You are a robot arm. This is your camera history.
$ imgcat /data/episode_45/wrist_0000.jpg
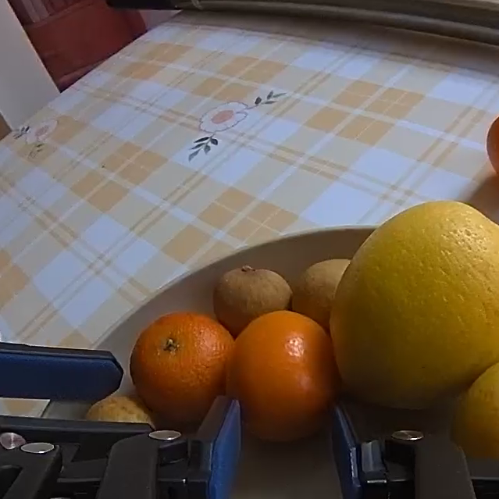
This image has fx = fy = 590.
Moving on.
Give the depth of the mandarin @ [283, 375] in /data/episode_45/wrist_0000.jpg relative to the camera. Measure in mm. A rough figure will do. Approximately 167 millimeters.
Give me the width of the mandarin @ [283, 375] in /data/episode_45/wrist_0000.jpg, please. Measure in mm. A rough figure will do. Approximately 33 millimeters.
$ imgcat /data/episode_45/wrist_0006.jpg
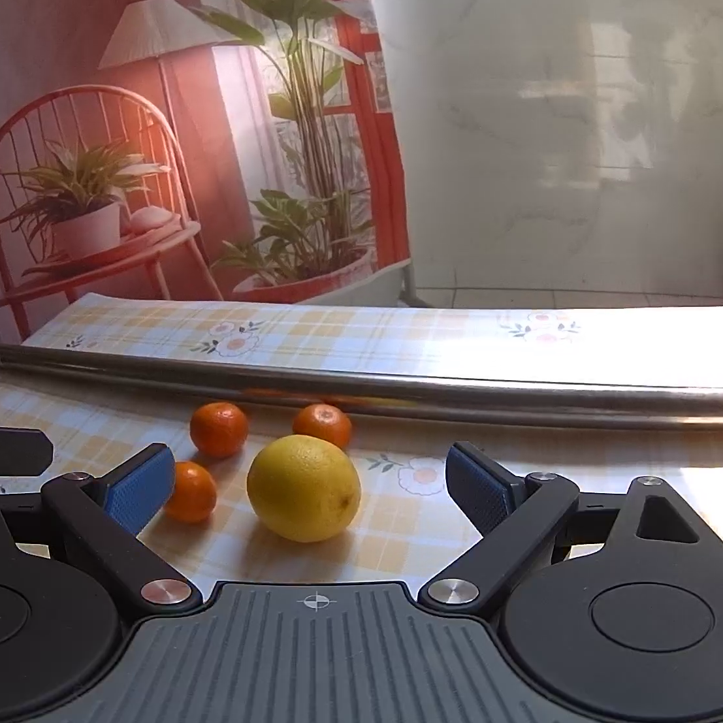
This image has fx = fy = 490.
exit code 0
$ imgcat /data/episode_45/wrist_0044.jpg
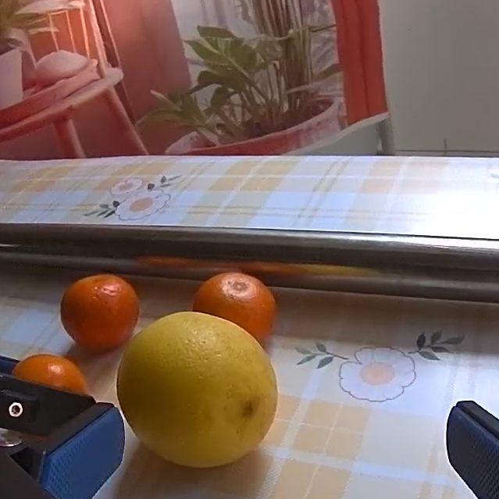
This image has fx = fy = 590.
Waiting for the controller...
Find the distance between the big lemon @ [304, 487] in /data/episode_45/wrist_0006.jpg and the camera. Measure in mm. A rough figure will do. Approximately 221 millimeters.
